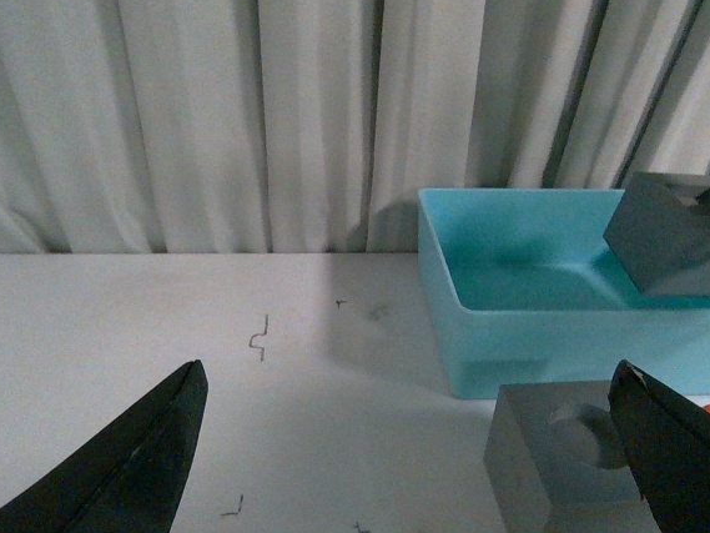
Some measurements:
how to center the jaws on the gray cube at <565, 488>? left or right, up or down, how much 10.7 centimetres to the right and 17.2 centimetres down.
How far to go forward till I'm level with the gray cube at <565, 488>? 9.4 centimetres ahead.
